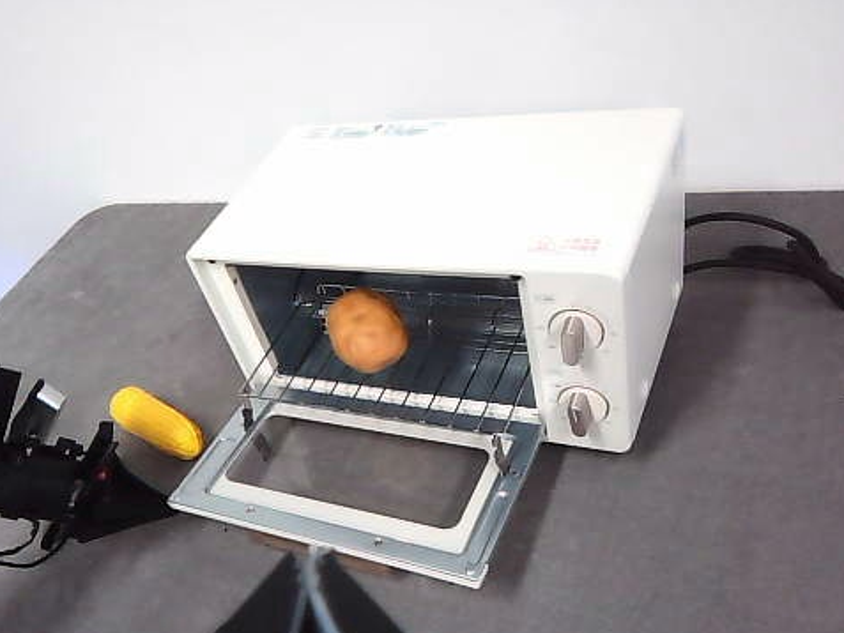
Question: If the orange-brown potato at (365, 326) were mistakenly moved to exactly where the yellow corn cob at (137, 411) is, would it shift to the right or left?
Answer: left

Question: Which side of the frame should the arm head for if it wants to avoid the yellow corn cob at (137, 411): left or right?
Answer: right

